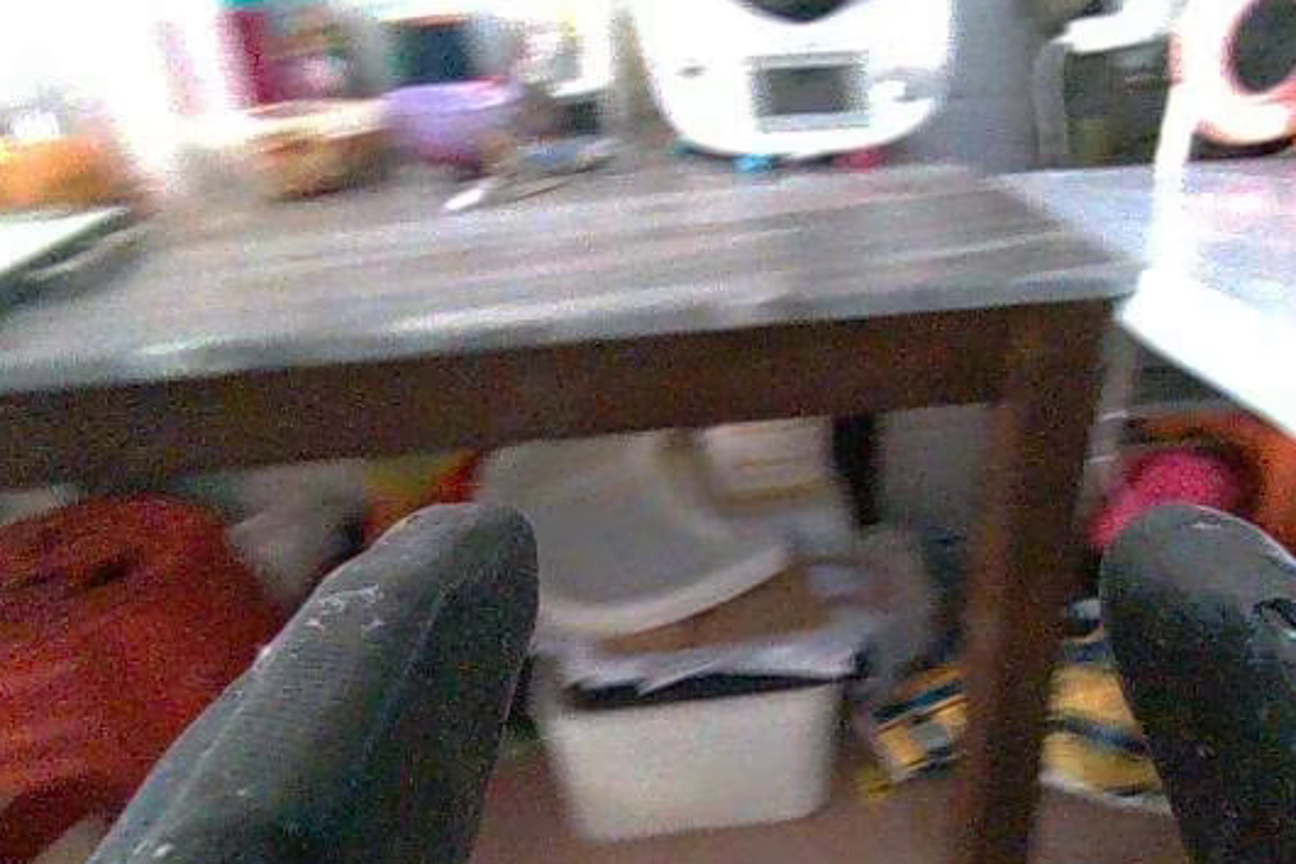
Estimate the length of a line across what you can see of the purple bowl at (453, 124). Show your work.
Actual size ≈ 11.5 cm
Opposite edges: (389, 124), (511, 124)
Apparent size = 511 − 389 = 122 px
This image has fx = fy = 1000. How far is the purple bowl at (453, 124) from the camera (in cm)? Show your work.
Distance = focal length × actual size / apparent size = 1000 × 11.5 / 122 = 94.3 cm
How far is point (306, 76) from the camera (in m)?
1.039
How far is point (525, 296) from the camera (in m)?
0.603
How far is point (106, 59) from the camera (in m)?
0.739
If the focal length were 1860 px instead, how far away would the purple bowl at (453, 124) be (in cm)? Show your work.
Distance = focal length × actual size / apparent size = 1860 × 11.5 / 122 = 175.3 cm
